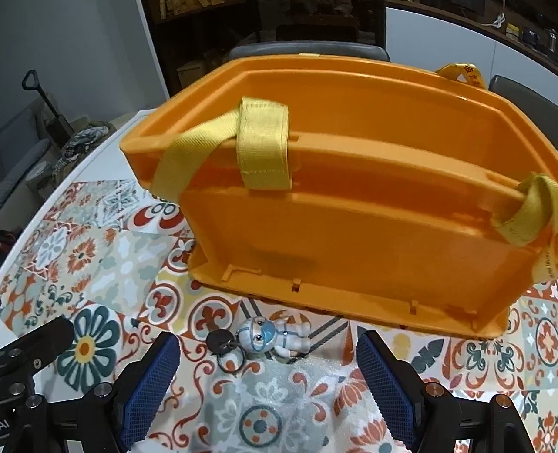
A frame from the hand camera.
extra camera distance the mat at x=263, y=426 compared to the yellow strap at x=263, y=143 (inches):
1.8
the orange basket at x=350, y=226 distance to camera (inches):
5.2
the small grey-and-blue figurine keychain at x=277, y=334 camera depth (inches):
6.9
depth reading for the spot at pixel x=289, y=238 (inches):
6.4
